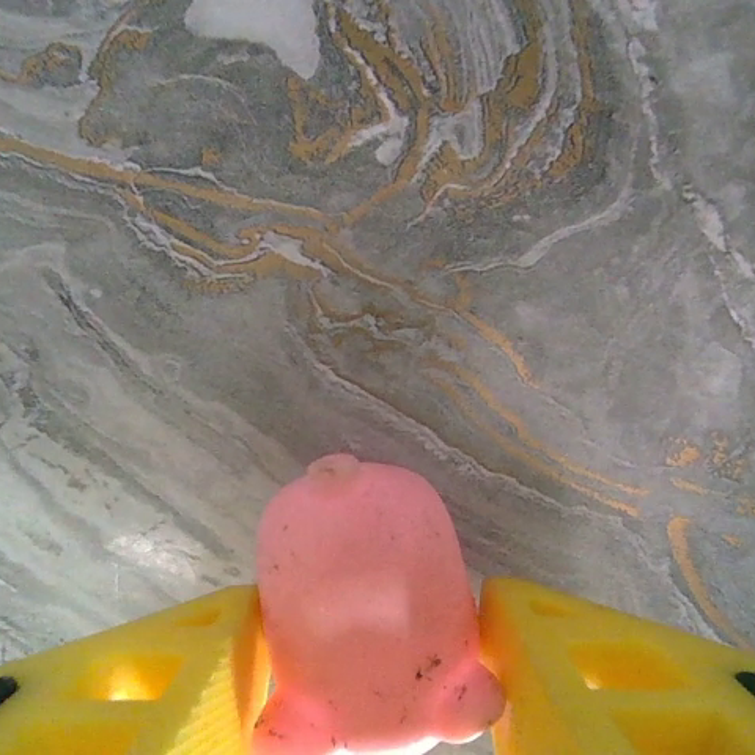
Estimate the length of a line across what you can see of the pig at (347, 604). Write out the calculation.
True size ≈ 3.0 cm
Edges: (260, 604), (475, 604)
Size in pixels = 475 - 260 = 215 px
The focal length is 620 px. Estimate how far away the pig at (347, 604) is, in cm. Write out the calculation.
Depth = focal length × true size / size in pixels = 620 × 3.0 / 215 = 8.7 cm
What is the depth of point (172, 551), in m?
0.105
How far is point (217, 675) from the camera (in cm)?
6.7
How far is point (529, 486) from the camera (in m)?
0.101
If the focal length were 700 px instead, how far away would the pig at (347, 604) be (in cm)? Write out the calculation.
Depth = focal length × true size / size in pixels = 700 × 3.0 / 215 = 9.8 cm
